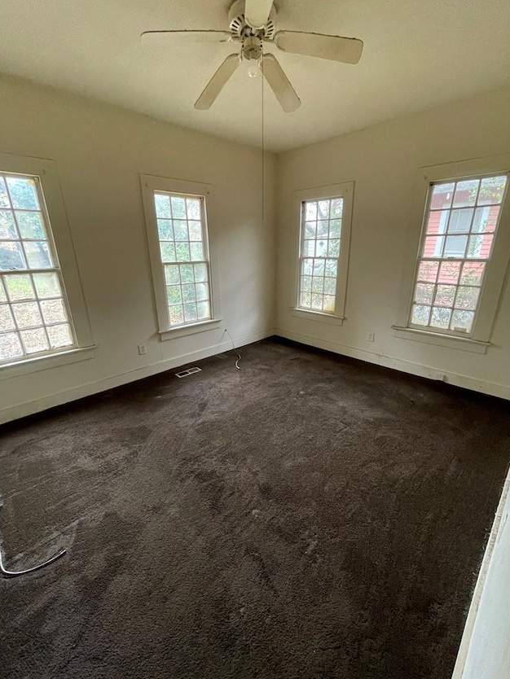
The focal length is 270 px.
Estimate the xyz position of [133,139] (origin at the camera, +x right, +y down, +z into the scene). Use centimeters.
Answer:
(-121, -200, 275)

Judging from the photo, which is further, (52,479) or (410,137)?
(410,137)

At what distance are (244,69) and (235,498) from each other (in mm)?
3052

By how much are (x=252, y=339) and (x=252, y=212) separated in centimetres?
190

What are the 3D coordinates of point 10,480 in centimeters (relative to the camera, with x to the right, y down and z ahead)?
(-167, 97, 186)

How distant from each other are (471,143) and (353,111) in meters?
1.13

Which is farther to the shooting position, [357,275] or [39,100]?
[357,275]

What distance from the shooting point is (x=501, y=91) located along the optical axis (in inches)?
91.5

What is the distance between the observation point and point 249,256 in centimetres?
406

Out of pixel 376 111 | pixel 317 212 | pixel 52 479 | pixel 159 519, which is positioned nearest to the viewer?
pixel 159 519

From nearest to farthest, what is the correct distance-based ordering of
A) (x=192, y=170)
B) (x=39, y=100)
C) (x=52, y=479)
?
(x=52, y=479), (x=39, y=100), (x=192, y=170)

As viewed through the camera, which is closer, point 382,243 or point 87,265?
point 87,265

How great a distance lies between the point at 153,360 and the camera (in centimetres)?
338

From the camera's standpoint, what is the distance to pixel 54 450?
214 cm

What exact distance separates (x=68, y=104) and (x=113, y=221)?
3.08ft

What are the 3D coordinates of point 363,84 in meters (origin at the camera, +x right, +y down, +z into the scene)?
(0.89, -2.09, 2.27)

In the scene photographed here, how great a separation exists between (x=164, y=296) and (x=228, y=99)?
6.62 feet

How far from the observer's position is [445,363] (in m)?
3.05

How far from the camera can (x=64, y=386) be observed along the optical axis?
2.75 meters

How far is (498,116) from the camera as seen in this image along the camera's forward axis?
2.38 meters

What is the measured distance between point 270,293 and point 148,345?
83.5 inches

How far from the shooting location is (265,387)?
3086mm

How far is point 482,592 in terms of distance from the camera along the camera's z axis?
1.13 meters
